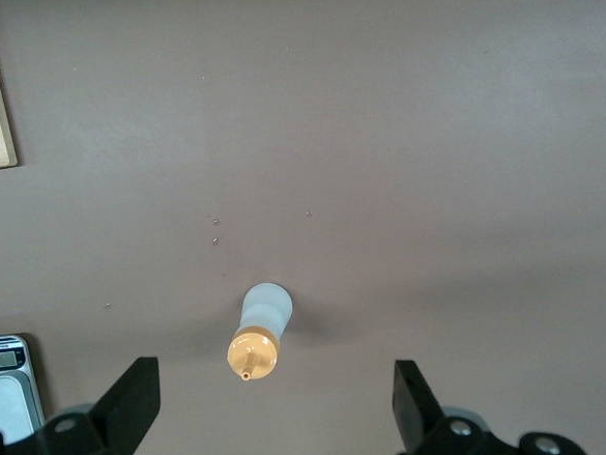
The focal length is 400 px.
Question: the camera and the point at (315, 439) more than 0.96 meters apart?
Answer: no

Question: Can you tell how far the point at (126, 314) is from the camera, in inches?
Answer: 23.3 inches

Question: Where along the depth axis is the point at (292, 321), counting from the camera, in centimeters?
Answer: 58.7 centimeters

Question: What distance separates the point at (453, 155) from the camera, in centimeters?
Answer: 54.4 centimeters

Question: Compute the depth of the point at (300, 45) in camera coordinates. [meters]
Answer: 0.529 meters

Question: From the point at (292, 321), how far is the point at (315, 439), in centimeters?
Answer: 19.2 centimeters

